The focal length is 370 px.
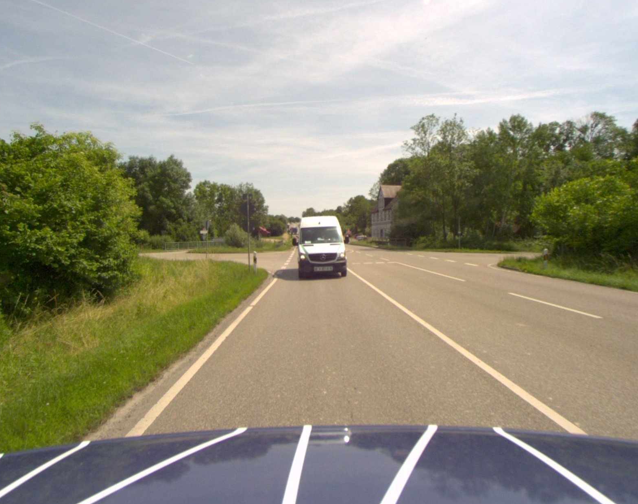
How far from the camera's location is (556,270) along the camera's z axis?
15495 mm

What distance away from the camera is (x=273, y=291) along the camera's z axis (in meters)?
12.1

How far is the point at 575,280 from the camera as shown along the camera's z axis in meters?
13.3

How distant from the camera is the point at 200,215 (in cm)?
5930

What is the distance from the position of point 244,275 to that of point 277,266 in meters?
6.68

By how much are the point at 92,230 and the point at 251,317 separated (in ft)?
15.0

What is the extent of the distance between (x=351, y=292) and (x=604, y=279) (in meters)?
8.23

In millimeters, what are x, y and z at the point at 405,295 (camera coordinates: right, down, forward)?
(2398, 1203, 10530)

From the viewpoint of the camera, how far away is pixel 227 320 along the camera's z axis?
25.0ft

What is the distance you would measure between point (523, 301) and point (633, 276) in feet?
22.9

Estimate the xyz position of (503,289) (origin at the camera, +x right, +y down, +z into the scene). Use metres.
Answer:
(5.61, 1.12, 11.56)

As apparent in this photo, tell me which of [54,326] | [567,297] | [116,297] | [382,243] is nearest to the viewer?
[54,326]

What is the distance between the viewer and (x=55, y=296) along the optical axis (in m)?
8.72

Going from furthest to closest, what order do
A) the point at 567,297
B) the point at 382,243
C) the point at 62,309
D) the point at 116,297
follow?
the point at 382,243 > the point at 116,297 > the point at 567,297 > the point at 62,309

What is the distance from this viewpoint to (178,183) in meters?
55.2

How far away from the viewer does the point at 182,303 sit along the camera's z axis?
36.0 feet

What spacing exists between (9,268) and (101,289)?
3.09 meters

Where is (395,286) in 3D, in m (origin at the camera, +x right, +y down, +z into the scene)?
(2.53, 1.13, 12.52)

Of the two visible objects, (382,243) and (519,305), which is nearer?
(519,305)

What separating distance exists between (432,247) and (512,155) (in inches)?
586

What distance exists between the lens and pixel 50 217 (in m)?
7.10

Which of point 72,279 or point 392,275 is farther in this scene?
point 392,275

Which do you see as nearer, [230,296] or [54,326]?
[54,326]
